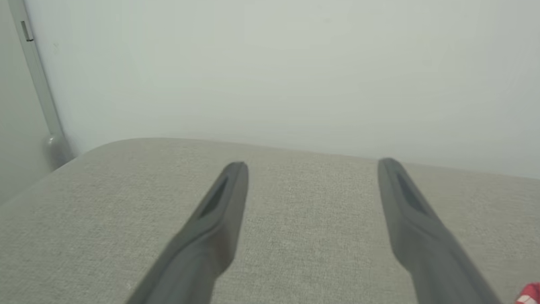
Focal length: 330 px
**Report the depth value at the spot at pixel (86, 208). In cm, please.**
Roughly 36.5 centimetres

**Is the separation between the spot at pixel (32, 53) and the camera under 40 centimetres? Return a boolean.**
False

**is the spot at pixel (332, 54) further away than 30 centimetres from cam
Return a boolean.**
True

**What distance separates the spot at pixel (266, 277) from the camera, in cm?**
Roughly 26.9 centimetres

